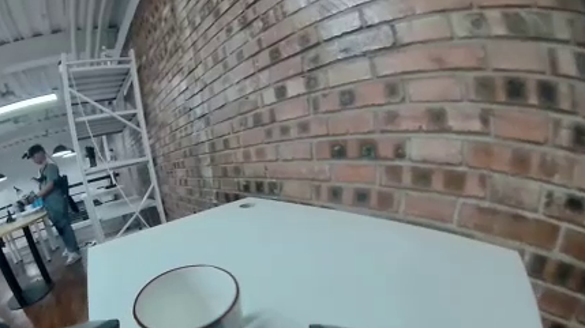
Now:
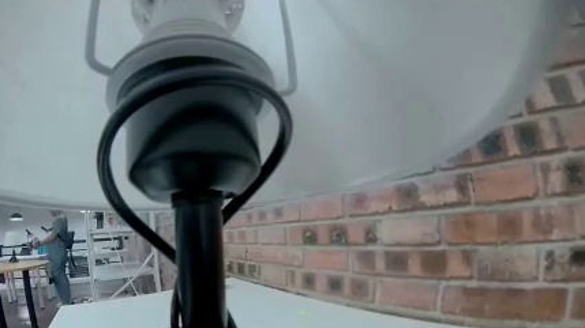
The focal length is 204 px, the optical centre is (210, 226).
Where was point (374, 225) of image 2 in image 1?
[404, 142]
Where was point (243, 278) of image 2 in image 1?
[262, 196]
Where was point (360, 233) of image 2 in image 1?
[390, 148]
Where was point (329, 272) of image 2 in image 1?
[356, 185]
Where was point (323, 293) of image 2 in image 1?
[349, 205]
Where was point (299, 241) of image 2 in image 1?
[326, 156]
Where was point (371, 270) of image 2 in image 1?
[398, 183]
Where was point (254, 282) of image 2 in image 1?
[275, 199]
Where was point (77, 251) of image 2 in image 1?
[75, 195]
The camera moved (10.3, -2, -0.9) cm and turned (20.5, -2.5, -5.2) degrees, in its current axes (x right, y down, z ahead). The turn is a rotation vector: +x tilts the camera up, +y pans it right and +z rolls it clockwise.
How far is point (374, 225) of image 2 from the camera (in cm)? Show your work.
Same point in image 1: (404, 142)
Lens distortion: too large to triangulate
Estimated depth ~ 33.9 cm
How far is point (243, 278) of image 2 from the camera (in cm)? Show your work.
Same point in image 1: (262, 196)
Lens distortion: small
Corrected for the turn = (262, 196) rotated by (-20.5, 2.5, 5.2) degrees = (272, 275)
Parallax in x = 272 - 243 = 29 px
Pixels from centre = 272 - 210 = 62 px
Depth = (focal length * move right - pixels from centre * move ahead) / parallax = (204 * 10.3 - 62 * (-0.9)) / 29 = (2101.2 - (-55.8)) / 29 = 2157 / 29 = 74.4 cm
